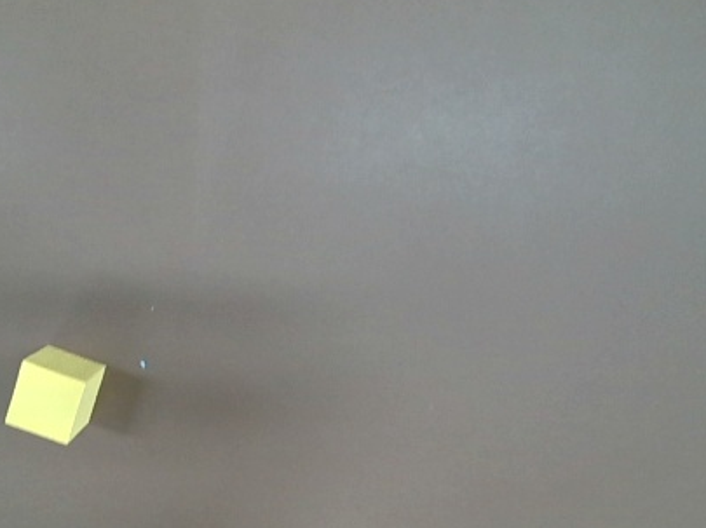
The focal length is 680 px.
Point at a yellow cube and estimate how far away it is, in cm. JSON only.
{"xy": [60, 382], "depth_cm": 59.4}
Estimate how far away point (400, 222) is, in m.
0.619
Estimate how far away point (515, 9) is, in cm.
58.3
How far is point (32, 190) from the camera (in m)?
0.625
